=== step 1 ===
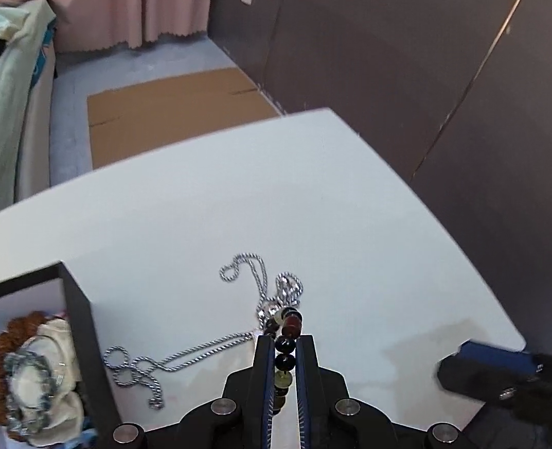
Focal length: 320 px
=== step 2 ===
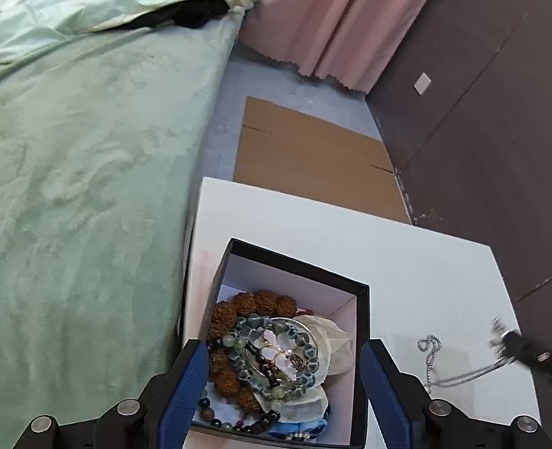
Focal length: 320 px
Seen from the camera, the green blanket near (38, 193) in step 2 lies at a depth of 8.9 inches.
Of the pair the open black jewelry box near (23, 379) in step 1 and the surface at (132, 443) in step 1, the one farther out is the open black jewelry box near (23, 379) in step 1.
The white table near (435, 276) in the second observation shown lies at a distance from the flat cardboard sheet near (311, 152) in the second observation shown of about 35.9 inches.
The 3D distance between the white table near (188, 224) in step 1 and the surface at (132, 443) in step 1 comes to 8.1 inches.
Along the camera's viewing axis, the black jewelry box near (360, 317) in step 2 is 8.2 inches out.
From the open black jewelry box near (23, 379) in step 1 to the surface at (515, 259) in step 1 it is 29.0 inches.
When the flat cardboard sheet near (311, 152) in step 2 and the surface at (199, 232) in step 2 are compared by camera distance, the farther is the flat cardboard sheet near (311, 152) in step 2.
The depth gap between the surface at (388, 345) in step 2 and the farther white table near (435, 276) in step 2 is 3.1 inches.
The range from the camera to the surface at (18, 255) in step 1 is 8.0 inches.
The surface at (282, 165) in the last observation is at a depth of 42.2 inches.
